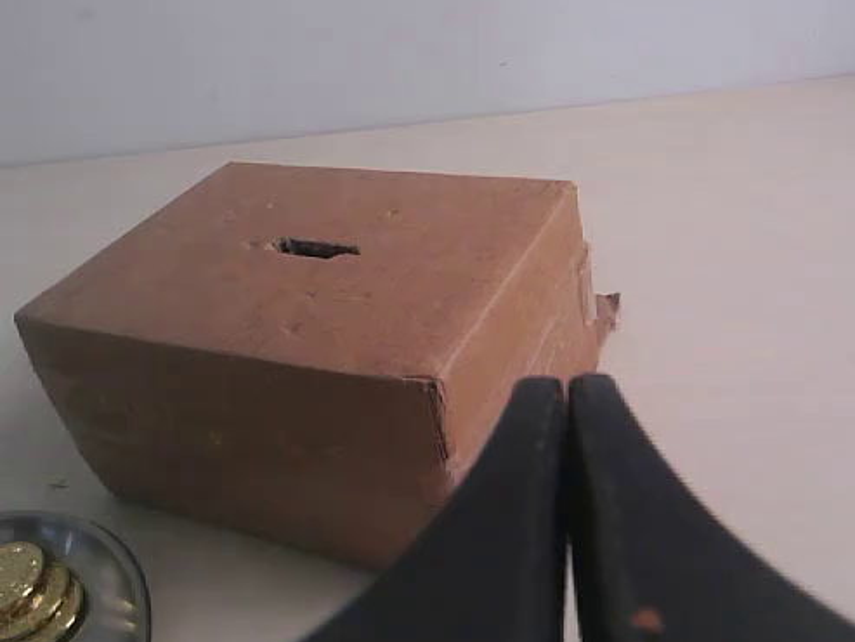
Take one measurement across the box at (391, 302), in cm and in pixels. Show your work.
Actual span ~ 24.8 cm
Edge pixels: (121, 495), (565, 180)
Span in the image = sqrt((565 - 121)**2 + (495 - 180)**2) = 544 px
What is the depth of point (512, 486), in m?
0.087
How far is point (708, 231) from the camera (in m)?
0.520
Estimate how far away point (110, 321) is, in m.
0.335
